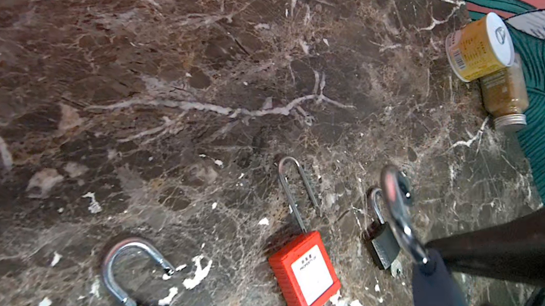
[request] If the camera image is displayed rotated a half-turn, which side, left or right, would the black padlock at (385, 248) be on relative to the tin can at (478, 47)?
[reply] Right.
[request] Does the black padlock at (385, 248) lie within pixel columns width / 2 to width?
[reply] Yes.
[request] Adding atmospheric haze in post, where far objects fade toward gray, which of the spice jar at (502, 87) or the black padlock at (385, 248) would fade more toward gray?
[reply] The spice jar.
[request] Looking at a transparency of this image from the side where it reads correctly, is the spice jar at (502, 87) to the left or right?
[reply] Right.
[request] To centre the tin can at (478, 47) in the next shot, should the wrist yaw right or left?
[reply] Right.
